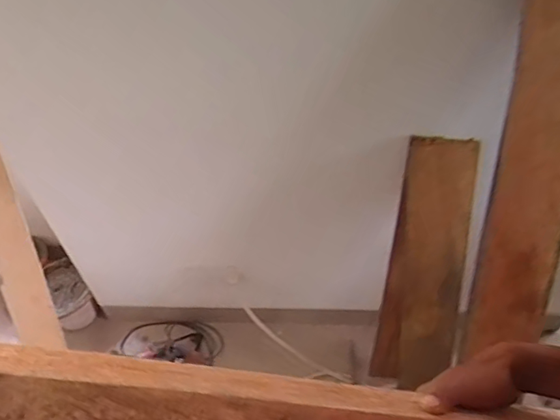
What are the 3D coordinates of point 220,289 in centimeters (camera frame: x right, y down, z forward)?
(-19.3, 25.6, 155.3)

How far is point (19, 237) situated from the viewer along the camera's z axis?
4.785ft

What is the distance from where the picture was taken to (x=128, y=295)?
160.9cm

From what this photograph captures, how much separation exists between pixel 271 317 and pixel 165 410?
1316 millimetres

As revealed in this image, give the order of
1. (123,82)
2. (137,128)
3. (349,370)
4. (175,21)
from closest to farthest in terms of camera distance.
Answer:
(175,21) < (123,82) < (137,128) < (349,370)

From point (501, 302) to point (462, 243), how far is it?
0.163 meters

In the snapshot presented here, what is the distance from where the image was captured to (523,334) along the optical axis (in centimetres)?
113.2

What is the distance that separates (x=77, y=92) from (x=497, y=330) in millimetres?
1135

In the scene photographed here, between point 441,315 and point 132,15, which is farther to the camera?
point 441,315

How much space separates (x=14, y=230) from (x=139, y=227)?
385 millimetres

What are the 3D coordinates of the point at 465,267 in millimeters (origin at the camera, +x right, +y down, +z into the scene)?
(463, 144, 1215)

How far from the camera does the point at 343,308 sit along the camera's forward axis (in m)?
1.591

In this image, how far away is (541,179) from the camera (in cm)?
95.6

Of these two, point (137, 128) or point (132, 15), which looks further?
point (137, 128)

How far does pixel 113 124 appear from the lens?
1.194 meters

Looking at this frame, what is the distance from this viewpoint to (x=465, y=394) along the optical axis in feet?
1.381

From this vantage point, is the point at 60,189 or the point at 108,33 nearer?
the point at 108,33

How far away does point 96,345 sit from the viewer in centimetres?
170.4

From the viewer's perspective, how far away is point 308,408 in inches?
13.44

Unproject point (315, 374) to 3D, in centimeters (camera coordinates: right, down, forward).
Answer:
(11.0, 50.9, 149.7)

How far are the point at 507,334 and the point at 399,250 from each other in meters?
0.312

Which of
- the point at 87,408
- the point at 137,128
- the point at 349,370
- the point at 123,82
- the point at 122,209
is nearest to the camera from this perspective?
the point at 87,408

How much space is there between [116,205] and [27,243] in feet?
1.157
